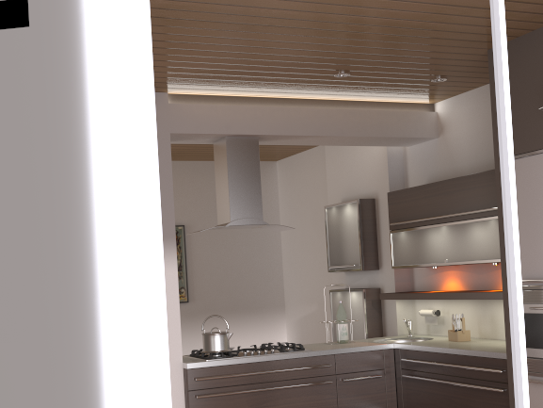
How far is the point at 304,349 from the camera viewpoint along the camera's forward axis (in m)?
5.84

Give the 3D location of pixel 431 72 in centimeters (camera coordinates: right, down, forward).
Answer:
(103, -85, 549)

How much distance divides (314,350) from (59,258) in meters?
4.23

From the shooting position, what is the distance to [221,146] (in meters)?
5.91

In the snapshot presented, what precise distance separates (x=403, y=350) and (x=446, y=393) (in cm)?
55

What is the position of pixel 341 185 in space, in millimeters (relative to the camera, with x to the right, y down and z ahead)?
(626, -166, 7562)

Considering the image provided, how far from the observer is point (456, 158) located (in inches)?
247

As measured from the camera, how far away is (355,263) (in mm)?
7033

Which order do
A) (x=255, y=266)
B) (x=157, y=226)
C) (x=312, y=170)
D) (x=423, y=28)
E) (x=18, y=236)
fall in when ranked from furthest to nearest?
(x=255, y=266)
(x=312, y=170)
(x=423, y=28)
(x=157, y=226)
(x=18, y=236)

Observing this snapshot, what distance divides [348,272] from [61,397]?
228 inches

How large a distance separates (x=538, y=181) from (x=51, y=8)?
3.42 meters

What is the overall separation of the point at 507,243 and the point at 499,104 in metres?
0.40

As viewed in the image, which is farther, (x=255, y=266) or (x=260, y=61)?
(x=255, y=266)

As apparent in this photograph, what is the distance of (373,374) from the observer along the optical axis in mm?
5944

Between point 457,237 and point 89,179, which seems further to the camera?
point 457,237

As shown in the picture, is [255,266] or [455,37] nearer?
[455,37]

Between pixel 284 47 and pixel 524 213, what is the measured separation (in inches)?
64.5

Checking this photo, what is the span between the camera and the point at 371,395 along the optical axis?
592 centimetres

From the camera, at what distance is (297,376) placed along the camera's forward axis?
570 cm

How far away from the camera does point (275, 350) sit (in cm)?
574

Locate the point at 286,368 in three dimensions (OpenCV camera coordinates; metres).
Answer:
(0.10, 1.12, 5.64)

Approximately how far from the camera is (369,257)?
696cm

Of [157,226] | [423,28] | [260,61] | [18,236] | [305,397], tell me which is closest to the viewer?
[18,236]
